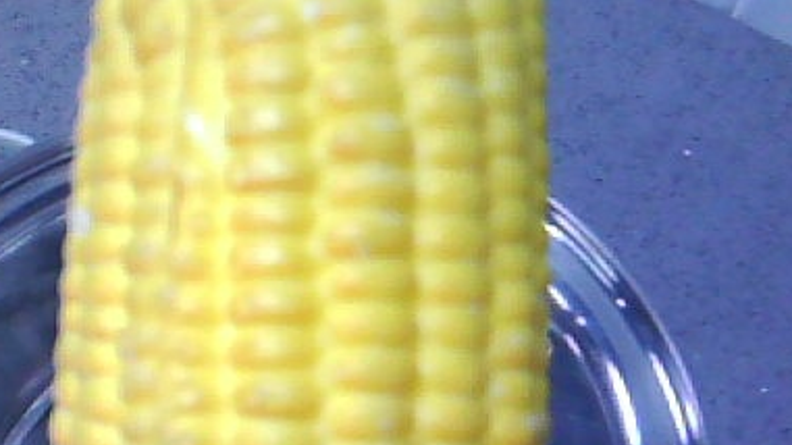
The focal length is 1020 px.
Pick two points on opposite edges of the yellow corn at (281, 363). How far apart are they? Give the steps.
True size ≈ 4.4 cm
Endpoints: (57, 363), (547, 363)
Size in the image = 547 - 57 = 490 px
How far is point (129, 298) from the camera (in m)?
0.086
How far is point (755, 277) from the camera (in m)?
0.456
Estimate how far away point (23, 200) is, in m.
0.309
